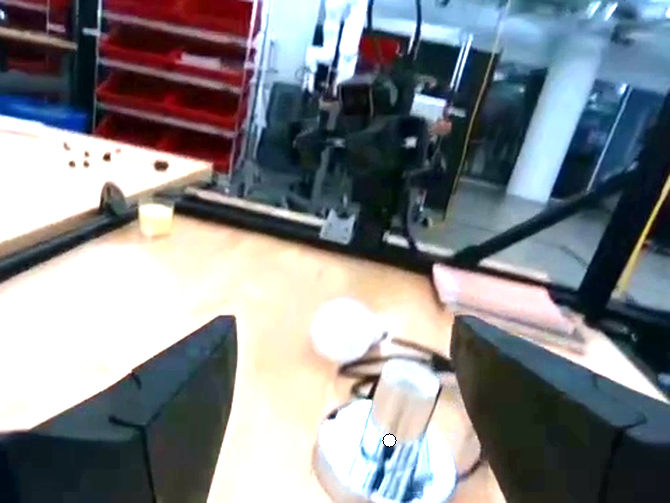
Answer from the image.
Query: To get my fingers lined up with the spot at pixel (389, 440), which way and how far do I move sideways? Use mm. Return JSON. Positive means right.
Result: {"right_mm": 48}
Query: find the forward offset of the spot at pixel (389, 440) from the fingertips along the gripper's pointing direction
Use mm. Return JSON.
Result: {"answer_mm": 144}
